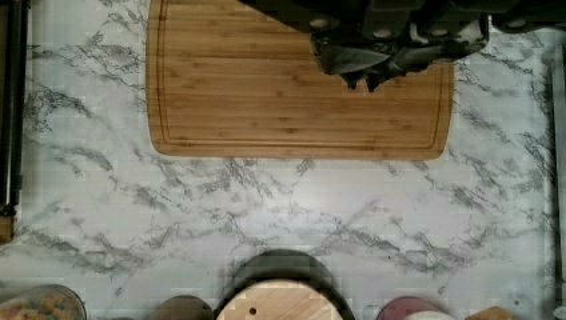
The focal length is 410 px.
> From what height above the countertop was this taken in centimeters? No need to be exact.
58 centimeters
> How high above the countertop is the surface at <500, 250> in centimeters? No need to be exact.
0 centimeters
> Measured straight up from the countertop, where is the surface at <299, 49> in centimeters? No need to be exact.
2 centimeters
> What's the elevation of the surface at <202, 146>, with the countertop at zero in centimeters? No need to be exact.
2 centimeters
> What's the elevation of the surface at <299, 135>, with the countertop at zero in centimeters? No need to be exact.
2 centimeters
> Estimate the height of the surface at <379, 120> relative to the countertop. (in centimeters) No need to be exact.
2 centimeters
